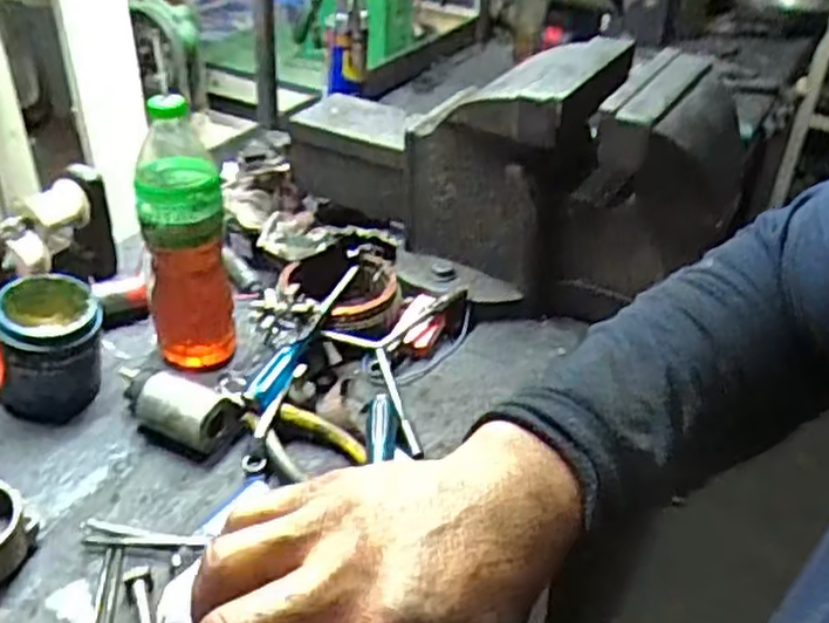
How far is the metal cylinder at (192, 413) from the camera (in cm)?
78.4
